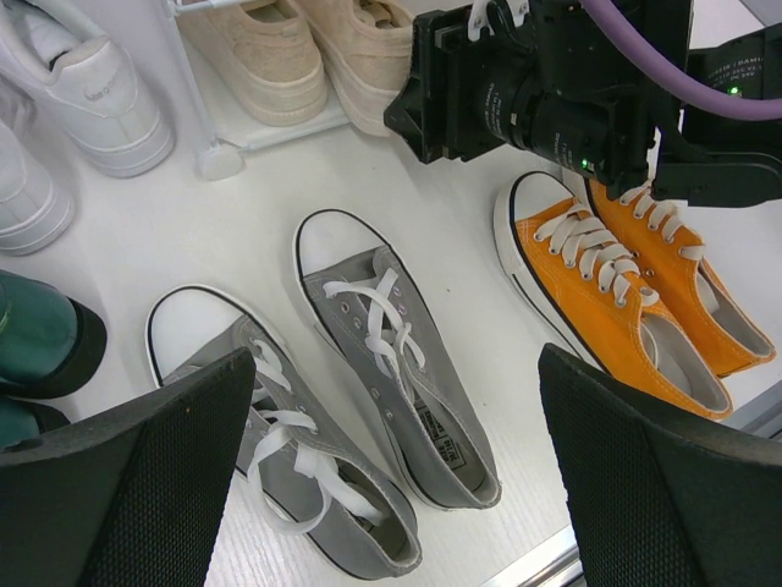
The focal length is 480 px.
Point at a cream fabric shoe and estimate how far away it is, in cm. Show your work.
Pixel: (259, 45)
Endpoints: (222, 76), (313, 40)
Size in pixels = √((313 - 222)² + (76 - 40)²) = 98 px
True size ≈ 8.2 cm
Distance = focal length × true size / size in pixels = 480 × 8.2 / 98 = 40.2 cm
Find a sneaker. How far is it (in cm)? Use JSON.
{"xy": [321, 489], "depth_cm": 28.8}
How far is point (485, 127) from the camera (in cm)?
34.1
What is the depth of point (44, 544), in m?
0.064
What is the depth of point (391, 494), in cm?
29.3
